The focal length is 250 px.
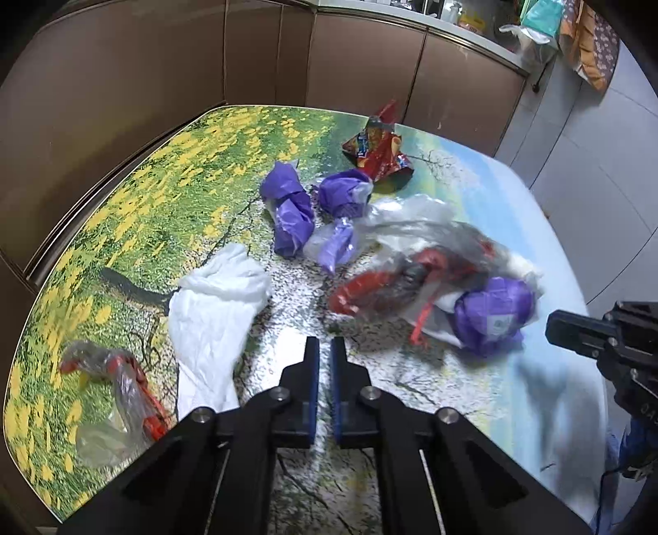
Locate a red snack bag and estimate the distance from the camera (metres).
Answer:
[378, 148], 0.203 metres

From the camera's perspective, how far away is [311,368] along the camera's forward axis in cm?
9.7

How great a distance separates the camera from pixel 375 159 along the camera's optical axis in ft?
0.690

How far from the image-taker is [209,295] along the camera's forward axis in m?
0.122

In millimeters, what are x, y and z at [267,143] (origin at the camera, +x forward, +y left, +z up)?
(271, 71, 162)

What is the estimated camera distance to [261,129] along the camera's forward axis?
29.8 cm

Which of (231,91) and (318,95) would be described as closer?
(231,91)

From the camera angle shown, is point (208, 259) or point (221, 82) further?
point (221, 82)

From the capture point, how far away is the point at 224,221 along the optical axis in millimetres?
186

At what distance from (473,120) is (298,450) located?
1.203 meters

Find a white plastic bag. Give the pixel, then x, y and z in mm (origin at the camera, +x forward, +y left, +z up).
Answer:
[214, 304], at (119, 57, -14)

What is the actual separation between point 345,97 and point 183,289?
43.67 inches

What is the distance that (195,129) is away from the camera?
0.981 ft

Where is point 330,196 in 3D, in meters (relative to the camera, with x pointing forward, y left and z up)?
(0.144, -0.002, 0.047)

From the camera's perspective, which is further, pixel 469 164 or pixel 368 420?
pixel 469 164

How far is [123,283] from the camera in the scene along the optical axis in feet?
0.466

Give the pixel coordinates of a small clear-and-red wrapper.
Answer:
[130, 392]

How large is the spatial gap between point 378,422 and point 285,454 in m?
0.064

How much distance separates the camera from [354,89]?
0.851 m

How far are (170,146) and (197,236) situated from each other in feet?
0.681
